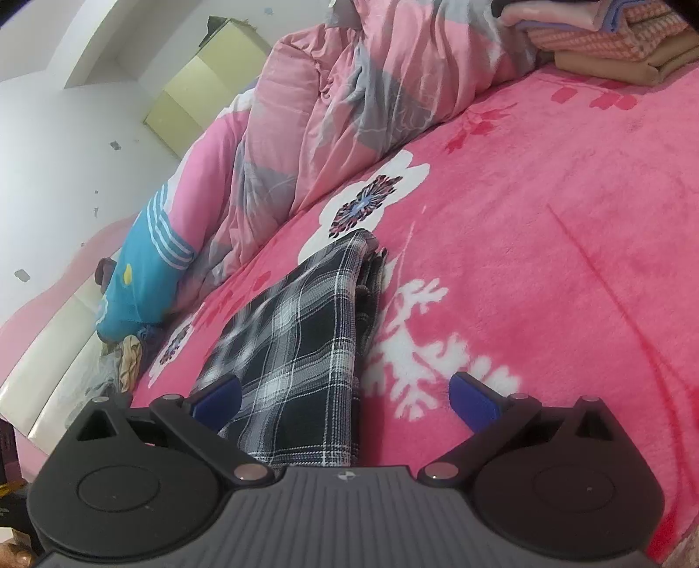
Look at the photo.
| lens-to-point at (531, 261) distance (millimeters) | 155 |
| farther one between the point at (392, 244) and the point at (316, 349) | point at (392, 244) |
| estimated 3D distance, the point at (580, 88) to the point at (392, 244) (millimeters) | 325 |
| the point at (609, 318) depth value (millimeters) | 103 |
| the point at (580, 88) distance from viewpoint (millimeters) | 259 |
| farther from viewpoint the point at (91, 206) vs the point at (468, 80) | point at (91, 206) |
